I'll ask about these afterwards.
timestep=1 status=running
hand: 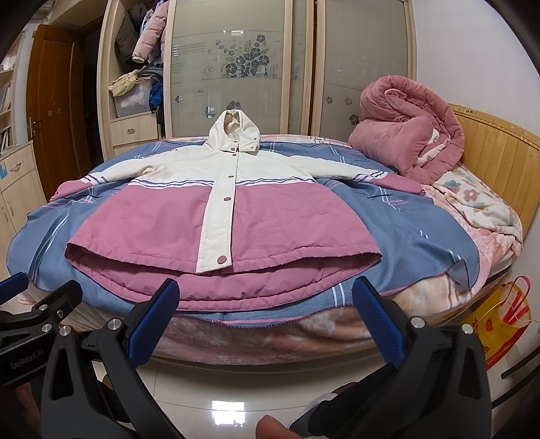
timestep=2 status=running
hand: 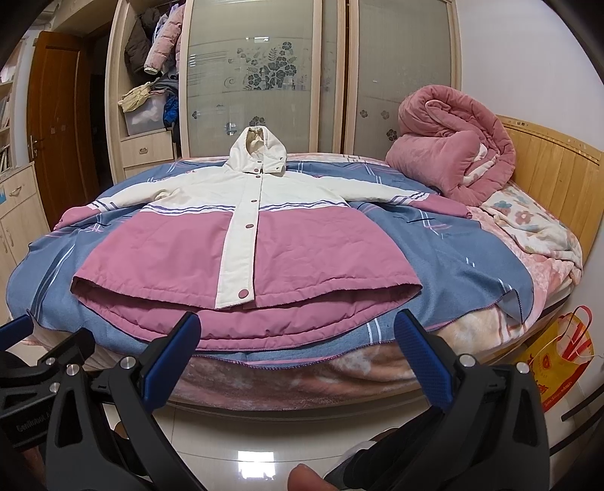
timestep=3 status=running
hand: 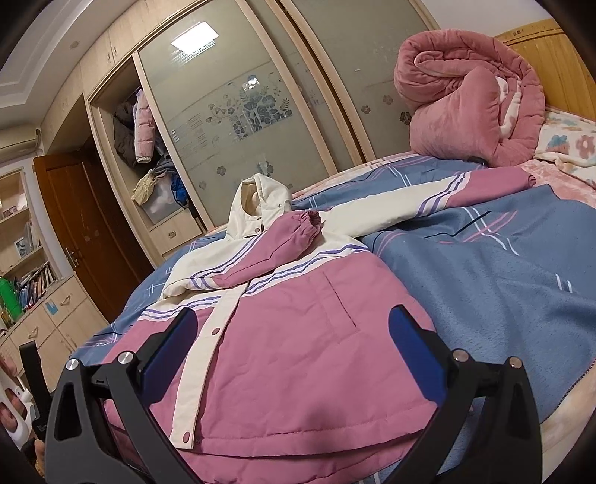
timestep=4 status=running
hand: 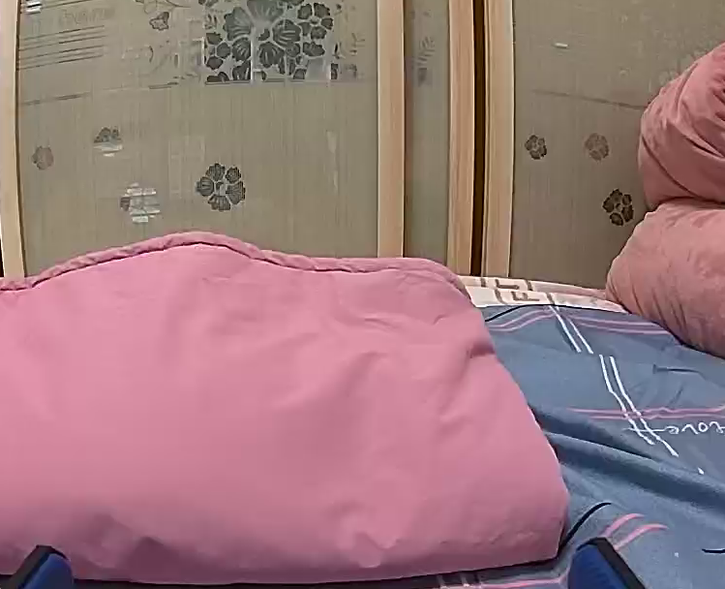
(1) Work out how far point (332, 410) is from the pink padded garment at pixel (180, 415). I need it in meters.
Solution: 0.087
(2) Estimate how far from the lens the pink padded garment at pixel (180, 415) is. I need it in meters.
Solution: 0.317
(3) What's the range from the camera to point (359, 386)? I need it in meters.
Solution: 0.359
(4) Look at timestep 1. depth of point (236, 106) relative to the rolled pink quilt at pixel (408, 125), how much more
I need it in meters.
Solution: 0.460
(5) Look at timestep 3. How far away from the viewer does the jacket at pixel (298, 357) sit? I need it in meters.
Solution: 0.200
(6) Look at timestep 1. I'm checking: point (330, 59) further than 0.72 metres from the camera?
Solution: Yes.
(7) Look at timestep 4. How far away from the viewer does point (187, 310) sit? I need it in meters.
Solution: 0.397
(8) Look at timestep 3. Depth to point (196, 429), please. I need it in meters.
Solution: 0.165
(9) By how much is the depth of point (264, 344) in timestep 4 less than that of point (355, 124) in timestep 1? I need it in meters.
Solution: 0.898
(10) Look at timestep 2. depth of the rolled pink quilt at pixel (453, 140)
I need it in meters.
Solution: 0.734
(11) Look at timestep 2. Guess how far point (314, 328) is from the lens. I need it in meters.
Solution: 0.288
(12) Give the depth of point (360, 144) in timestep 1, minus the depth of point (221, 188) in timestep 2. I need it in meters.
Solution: 0.381
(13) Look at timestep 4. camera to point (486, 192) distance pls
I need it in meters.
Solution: 1.183
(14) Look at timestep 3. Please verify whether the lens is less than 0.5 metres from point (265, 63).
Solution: No.
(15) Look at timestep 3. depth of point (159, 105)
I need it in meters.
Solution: 1.036
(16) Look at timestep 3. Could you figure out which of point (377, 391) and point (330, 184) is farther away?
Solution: point (330, 184)
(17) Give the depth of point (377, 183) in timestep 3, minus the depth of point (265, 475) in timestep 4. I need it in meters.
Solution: 0.377
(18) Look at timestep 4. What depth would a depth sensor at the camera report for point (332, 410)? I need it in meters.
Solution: 0.341
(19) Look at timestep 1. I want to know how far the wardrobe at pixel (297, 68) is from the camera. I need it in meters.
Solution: 1.079
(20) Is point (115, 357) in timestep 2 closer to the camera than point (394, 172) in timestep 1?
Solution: Yes.
